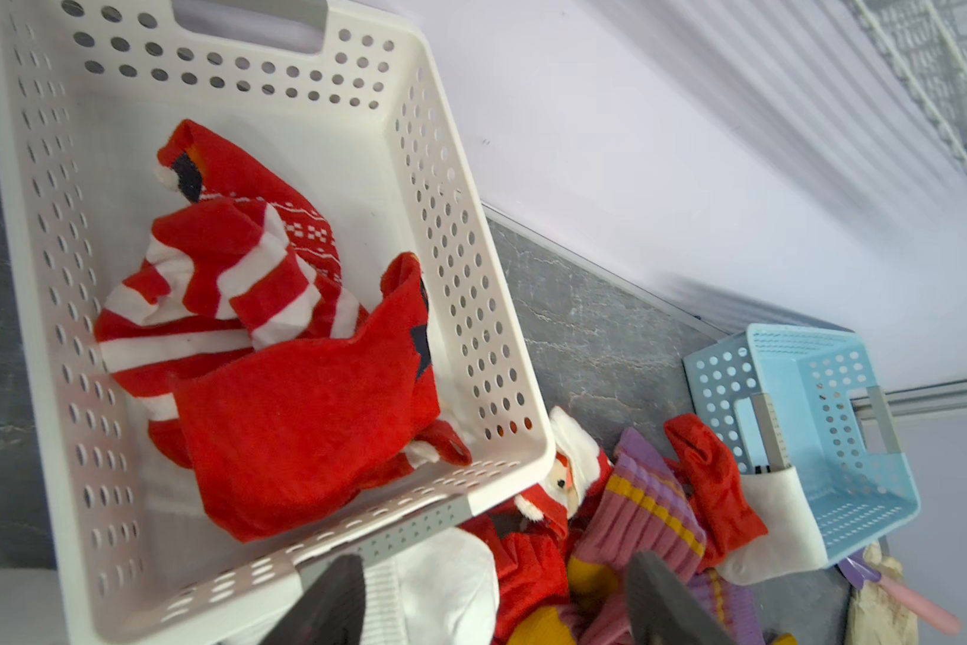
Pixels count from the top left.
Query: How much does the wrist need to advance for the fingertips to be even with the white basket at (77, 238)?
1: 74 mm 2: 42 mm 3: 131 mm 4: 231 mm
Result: 3
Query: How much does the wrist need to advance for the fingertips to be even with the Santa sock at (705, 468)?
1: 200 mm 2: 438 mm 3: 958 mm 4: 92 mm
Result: 1
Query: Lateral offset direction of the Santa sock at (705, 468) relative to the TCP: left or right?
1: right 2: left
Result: 1
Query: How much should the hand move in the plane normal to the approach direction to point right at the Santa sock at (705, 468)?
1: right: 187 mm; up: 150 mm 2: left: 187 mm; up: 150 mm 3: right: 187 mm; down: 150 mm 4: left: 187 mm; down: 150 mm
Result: 3
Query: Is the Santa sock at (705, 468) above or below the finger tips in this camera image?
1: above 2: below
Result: 1
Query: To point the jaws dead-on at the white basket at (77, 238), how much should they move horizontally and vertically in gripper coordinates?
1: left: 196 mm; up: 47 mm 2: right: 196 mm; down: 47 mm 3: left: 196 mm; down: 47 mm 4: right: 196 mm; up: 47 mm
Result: 1
